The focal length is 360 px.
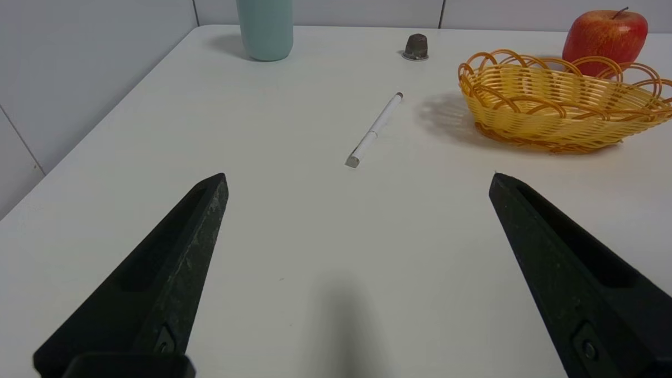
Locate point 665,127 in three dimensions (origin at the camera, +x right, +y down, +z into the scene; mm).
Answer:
(330, -62, 365)

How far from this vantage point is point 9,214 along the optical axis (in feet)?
0.837

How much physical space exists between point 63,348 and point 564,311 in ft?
0.343

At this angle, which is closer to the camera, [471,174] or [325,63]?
[471,174]

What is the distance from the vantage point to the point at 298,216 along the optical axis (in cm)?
25.9

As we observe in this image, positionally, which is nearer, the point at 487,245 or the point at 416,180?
the point at 487,245

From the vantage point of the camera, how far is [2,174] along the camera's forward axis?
0.255 meters

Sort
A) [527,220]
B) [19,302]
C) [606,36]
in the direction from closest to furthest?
[527,220] → [19,302] → [606,36]

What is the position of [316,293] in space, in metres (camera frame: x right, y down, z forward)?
(-0.012, 0.061, 0.211)

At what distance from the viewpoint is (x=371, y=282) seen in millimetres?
217

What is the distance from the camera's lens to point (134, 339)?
0.062 m

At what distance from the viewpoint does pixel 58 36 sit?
0.302 meters

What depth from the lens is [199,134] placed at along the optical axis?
342mm

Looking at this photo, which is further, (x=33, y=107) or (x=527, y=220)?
(x=33, y=107)

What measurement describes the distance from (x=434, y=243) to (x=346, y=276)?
0.065m

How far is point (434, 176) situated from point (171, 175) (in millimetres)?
216

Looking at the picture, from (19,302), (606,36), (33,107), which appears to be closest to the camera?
(19,302)

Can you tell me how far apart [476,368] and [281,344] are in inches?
3.93

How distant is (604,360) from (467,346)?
0.126m

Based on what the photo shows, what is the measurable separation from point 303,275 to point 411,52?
1.222 ft

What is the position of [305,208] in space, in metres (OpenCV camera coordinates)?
(-0.023, 0.015, 0.265)

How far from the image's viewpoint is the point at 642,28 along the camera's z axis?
405 mm

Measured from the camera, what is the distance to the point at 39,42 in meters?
0.282
